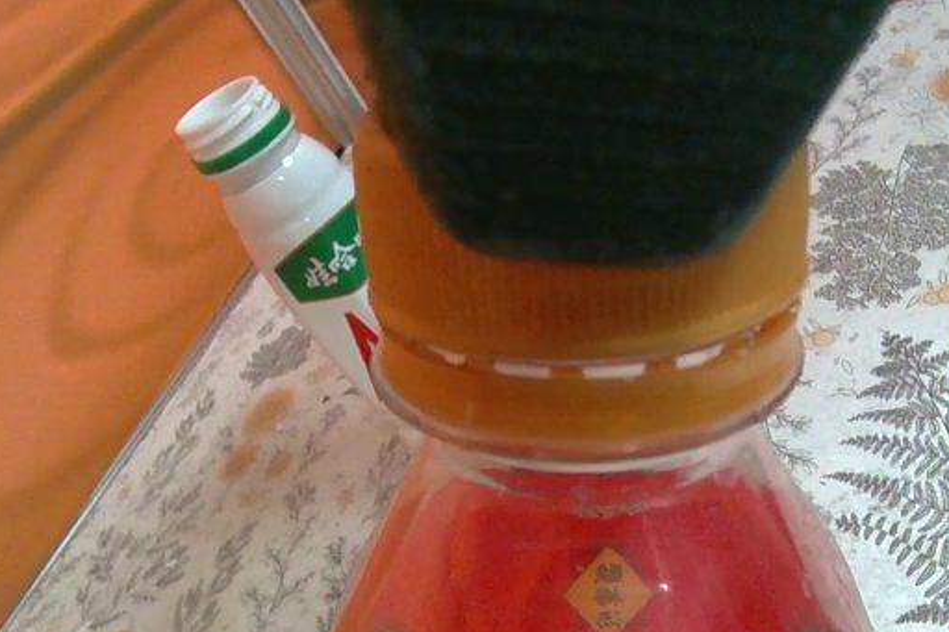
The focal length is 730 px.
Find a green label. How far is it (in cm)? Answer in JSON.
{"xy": [325, 269], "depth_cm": 28.3}
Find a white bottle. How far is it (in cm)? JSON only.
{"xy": [288, 186], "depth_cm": 26.8}
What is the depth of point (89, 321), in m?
0.55
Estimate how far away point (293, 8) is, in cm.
68.4
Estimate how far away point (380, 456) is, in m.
0.42
